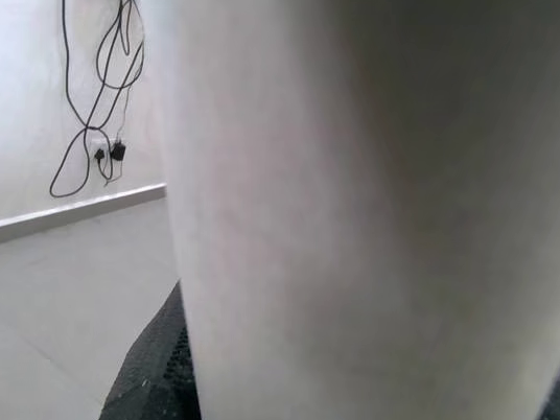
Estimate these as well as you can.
1. What's the camera's distance to the spot at (514,31) (cm)? No need to be exact.
around 4 cm
2. depth of the spot at (189,349)
Answer in cm. No need to be exact.
around 7 cm
3. Tell me how far into the scene the spot at (323,30) sits, measured from the camera. Answer in cm. No need to be exact.
around 4 cm
4. Distance of the spot at (296,239) from the lens (cm)? No need to be exact.
around 5 cm
5. At what distance from the camera does the spot at (506,124) appear (cm)? No need to be exact.
around 4 cm
